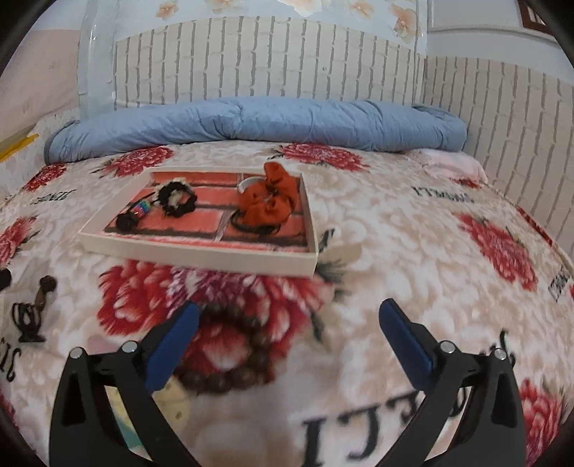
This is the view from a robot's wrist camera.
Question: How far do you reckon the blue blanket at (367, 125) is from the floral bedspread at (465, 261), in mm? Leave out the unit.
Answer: 624

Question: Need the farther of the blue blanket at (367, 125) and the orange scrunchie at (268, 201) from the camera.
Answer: blue blanket

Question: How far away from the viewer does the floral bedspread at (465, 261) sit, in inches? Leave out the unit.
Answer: 10.9

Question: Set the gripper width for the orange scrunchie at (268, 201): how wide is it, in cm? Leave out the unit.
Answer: 9.0

